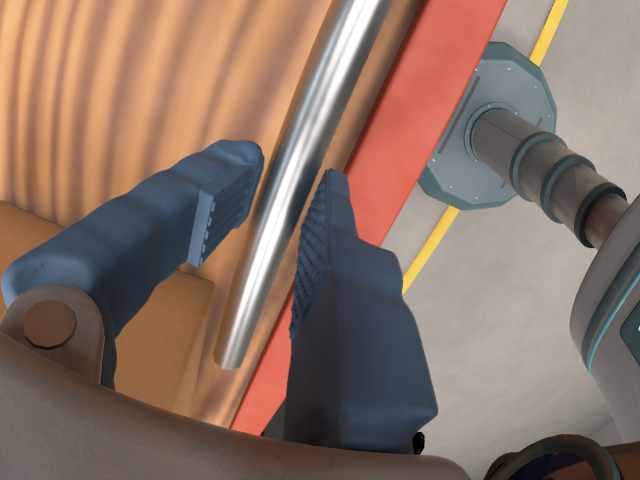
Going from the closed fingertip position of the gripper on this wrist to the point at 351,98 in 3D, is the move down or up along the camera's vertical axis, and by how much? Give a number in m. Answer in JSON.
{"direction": "up", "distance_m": 0.060}

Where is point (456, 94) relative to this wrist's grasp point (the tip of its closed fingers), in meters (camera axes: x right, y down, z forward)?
(0.076, -0.059, 0.009)

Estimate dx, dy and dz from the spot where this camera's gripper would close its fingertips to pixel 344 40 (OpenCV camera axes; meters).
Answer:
(0.012, -0.046, -0.051)

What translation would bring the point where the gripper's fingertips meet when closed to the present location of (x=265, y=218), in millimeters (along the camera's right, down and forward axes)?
(-18, 10, -13)

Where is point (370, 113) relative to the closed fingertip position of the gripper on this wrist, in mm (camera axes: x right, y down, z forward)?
(32, -51, 28)

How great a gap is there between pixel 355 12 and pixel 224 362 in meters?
0.187

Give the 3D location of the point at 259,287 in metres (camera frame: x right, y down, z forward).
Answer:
(-0.028, 0.022, 0.149)

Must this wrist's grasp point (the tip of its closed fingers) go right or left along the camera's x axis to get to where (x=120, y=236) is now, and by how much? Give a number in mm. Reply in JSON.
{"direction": "left", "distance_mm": 38}

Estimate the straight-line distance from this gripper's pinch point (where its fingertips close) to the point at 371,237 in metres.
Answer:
0.071

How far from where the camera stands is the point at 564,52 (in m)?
0.788

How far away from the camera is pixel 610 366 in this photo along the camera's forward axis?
9.40 inches

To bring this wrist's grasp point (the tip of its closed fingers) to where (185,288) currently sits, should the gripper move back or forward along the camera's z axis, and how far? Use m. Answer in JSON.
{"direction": "forward", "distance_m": 0.081}

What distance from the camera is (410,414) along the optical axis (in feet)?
0.163

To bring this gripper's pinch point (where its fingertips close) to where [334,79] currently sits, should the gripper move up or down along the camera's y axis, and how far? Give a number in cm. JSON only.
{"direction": "up", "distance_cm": 3.5}

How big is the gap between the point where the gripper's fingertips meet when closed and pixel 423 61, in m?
0.091

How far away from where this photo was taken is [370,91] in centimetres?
16.8

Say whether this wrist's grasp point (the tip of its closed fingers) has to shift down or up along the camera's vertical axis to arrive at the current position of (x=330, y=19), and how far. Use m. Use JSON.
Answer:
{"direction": "up", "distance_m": 0.054}

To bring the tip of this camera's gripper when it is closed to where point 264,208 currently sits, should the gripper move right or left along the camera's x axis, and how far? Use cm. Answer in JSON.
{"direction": "left", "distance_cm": 1.8}
